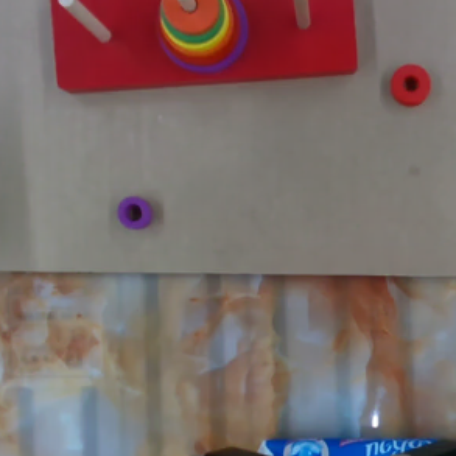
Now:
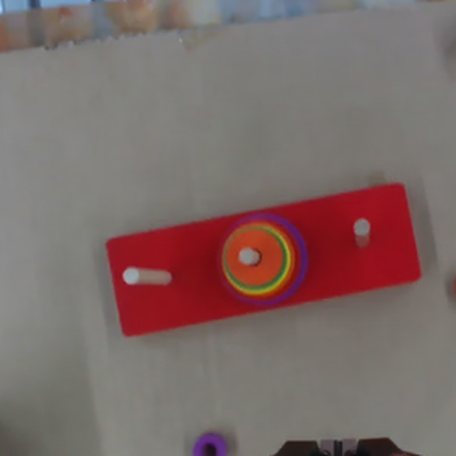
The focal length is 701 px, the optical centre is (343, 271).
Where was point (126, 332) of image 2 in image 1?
[61, 84]
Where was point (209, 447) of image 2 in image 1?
[134, 208]
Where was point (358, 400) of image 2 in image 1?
[284, 184]
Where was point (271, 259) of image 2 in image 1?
[207, 7]
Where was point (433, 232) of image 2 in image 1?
[375, 28]
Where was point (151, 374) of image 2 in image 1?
[84, 135]
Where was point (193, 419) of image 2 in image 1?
[122, 184]
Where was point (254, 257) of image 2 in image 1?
out of view
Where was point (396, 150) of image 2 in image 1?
out of view
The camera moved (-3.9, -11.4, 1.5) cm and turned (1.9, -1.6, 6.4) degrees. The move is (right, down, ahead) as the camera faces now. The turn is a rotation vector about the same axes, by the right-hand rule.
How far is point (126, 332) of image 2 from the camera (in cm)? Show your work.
Match in image 1: (61, 84)
Lens distortion: small
Without the rotation = (61, 84) rotated by (-1.9, 1.6, -6.4) degrees = (68, 141)
Shift in y = 141 - 332 = -191 px
Pixels from centre = 141 - 271 = -130 px
Depth = (focal length * move down - pixels from centre * move ahead) / shift = (701 * (-11.4) - (-130) * 1.5) / (-191) = (-7991.4 - (-195)) / (-191) = -7796.4 / (-191) = 40.8 cm
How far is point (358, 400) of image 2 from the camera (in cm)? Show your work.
Match in image 1: (284, 184)
Lens distortion: small
Without the rotation = (284, 184) rotated by (-1.9, 1.6, -6.4) degrees = (296, 214)
Shift in y = 214 - 400 = -186 px
Pixels from centre = 214 - 271 = -57 px
Depth = (focal length * move down - pixels from centre * move ahead) / shift = (701 * (-11.4) - (-57) * 1.5) / (-186) = (-7991.4 - (-85.5)) / (-186) = -7905.9 / (-186) = 42.5 cm
